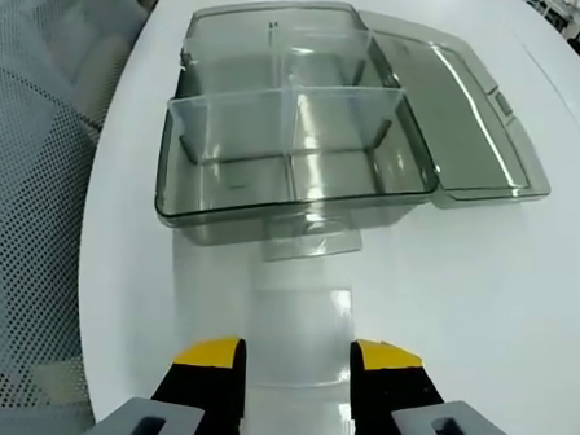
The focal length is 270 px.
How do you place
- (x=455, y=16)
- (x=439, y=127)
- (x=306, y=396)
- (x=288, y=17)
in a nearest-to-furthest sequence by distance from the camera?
1. (x=306, y=396)
2. (x=439, y=127)
3. (x=288, y=17)
4. (x=455, y=16)

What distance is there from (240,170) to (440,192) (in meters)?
0.10

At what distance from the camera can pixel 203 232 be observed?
12.0 centimetres

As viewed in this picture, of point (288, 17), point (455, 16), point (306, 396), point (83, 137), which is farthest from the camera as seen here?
point (455, 16)

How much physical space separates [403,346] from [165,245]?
13.7cm

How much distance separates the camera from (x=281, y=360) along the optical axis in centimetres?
11.9

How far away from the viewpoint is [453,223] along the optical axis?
0.482ft

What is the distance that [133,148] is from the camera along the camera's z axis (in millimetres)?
158

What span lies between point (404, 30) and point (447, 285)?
196 mm

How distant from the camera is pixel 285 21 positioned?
0.16 m

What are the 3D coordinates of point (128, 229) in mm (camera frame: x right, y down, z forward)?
(-93, 7, 139)

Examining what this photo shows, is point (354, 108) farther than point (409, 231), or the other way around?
point (409, 231)

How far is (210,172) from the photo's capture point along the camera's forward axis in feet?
0.50

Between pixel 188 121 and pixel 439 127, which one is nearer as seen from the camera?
pixel 188 121

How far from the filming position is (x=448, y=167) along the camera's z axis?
128mm

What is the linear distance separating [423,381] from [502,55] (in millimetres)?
403

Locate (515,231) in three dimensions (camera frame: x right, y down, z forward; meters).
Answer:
(0.161, 0.009, 0.147)

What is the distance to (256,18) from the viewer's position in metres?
0.16

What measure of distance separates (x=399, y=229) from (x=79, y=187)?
0.787 ft

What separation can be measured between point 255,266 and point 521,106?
1.006ft

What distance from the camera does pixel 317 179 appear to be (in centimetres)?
15.2

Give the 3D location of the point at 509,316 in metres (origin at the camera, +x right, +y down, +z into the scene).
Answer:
(0.141, 0.064, 0.126)

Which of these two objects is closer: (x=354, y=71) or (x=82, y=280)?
(x=82, y=280)
